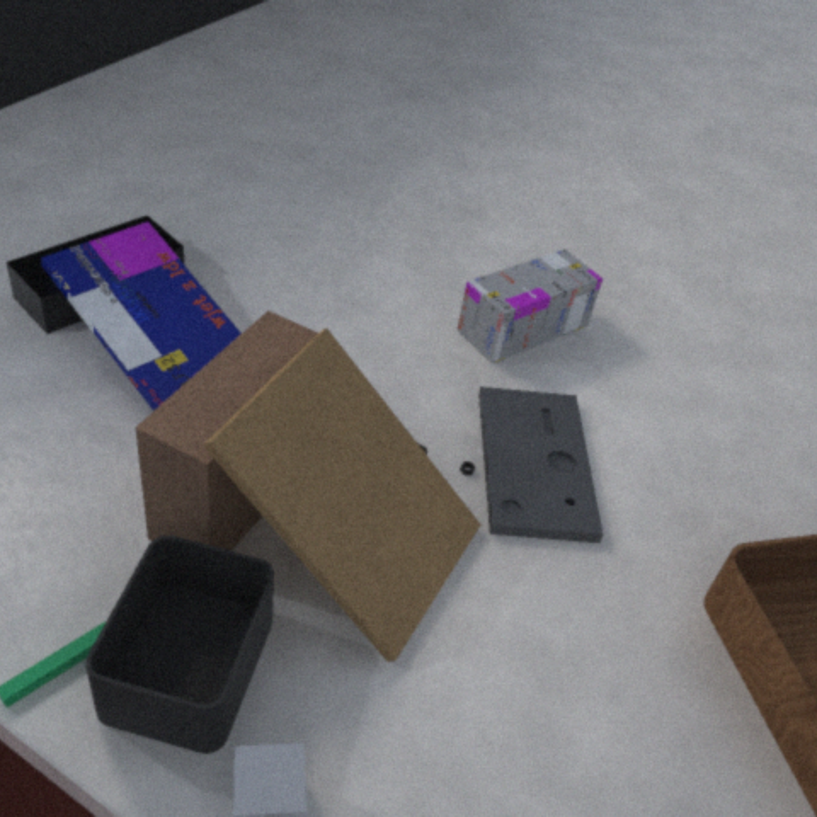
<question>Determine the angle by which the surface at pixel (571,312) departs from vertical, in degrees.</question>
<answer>0</answer>
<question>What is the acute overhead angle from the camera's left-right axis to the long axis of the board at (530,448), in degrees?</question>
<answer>90</answer>
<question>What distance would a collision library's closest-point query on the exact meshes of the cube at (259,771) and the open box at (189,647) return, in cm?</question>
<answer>1.8</answer>
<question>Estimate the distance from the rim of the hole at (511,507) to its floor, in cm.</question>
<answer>0.3</answer>
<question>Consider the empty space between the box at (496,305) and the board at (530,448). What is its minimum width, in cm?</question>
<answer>3.9</answer>
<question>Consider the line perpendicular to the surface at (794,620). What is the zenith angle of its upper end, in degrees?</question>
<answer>0</answer>
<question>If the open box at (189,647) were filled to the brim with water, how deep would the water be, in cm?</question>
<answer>4.8</answer>
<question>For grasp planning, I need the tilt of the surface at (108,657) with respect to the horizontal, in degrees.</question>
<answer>90</answer>
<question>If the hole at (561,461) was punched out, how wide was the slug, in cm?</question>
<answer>2.2</answer>
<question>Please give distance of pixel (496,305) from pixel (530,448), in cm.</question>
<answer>12.4</answer>
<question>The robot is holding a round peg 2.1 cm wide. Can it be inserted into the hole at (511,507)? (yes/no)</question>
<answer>No.</answer>
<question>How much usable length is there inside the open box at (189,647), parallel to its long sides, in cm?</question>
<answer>9.3</answer>
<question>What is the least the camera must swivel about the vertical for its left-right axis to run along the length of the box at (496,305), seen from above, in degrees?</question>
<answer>35</answer>
